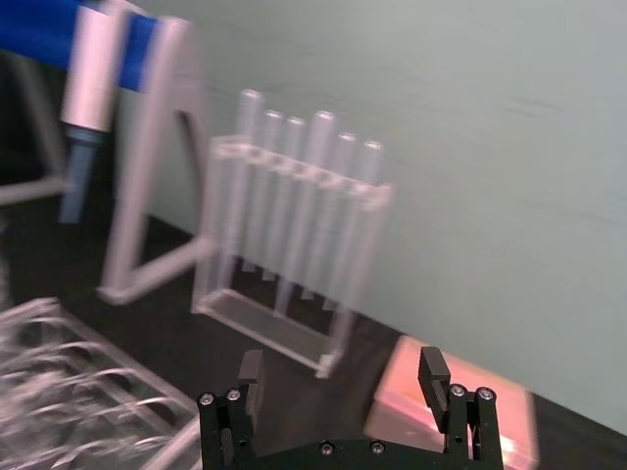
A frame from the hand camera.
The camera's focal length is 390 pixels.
[request] Tell me the distance from the viewpoint to point <120, 173>. (Unit: centimetres)
[reply] It's 101.7 cm away.
[request] Tell me the distance from the viewpoint to point <153, 15>. (Unit: centimetres)
[reply] It's 83.4 cm away.
[request] Tell me the distance from the viewpoint to point <168, 362>. (Unit: centimetres)
[reply] It's 35.8 cm away.
